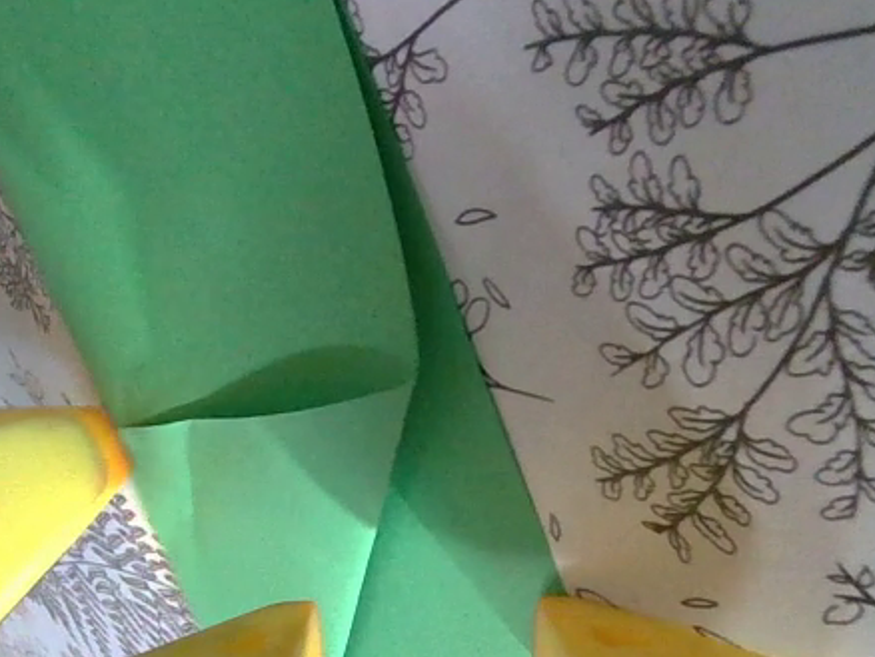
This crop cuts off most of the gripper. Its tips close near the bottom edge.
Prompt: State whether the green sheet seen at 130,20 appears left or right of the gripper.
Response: left

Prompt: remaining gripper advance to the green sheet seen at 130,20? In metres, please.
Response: 0.04 metres

